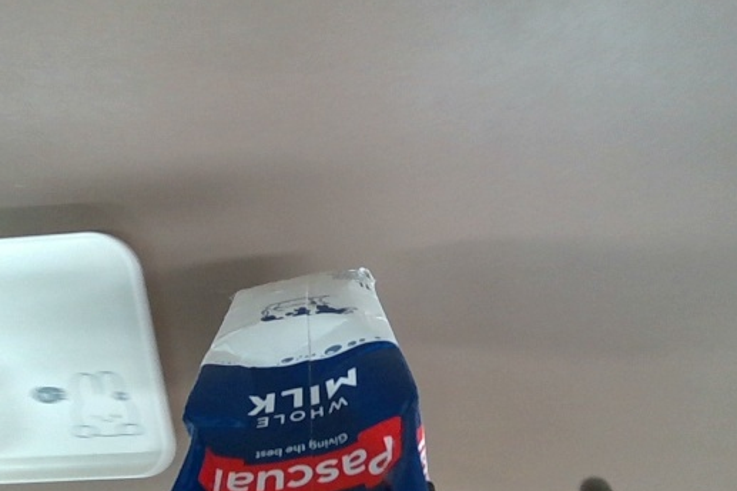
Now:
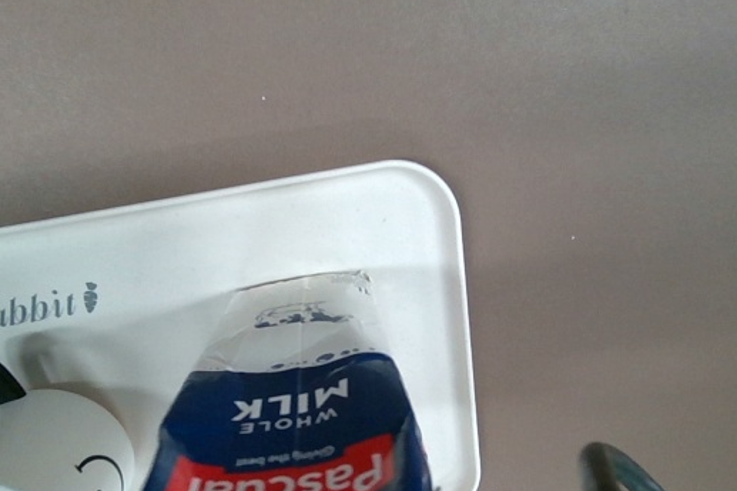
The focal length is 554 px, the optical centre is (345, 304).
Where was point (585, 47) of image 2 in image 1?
[213, 172]
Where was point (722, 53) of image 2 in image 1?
[304, 183]
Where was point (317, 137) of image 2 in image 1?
[48, 211]
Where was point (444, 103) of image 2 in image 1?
[126, 198]
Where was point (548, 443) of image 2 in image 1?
hidden
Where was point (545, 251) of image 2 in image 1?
[203, 299]
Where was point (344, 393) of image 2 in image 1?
moved
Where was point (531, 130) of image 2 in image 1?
[184, 220]
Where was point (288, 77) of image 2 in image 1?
[28, 174]
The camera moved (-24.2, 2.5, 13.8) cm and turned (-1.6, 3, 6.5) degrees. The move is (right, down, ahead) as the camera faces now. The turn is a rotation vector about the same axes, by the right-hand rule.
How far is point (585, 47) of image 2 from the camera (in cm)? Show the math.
In image 1: (213, 172)
Lens distortion: small
Corrected for the turn = (213, 172) rotated by (1.6, -3, -6.5) degrees = (166, 171)
Parallax in x = 166 - 585 = -419 px
Pixels from centre = 166 - 345 = -179 px
Depth = (focal length · move right - pixels from centre · move ahead) / parallax = (554 · (-24.2) - (-179) · 13.8) / (-419) = (-13406.8 - (-2470.2)) / (-419) = -10936.6 / (-419) = 26.1 cm
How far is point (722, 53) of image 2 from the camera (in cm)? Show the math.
In image 1: (304, 183)
Lens distortion: small
Corrected for the turn = (304, 183) rotated by (1.6, -3, -6.5) degrees = (260, 173)
Parallax in x = 260 - 722 = -462 px
Pixels from centre = 260 - 345 = -85 px
Depth = (focal length · move right - pixels from centre · move ahead) / parallax = (554 · (-24.2) - (-85) · 13.8) / (-462) = (-13406.8 - (-1173)) / (-462) = -12233.8 / (-462) = 26.5 cm
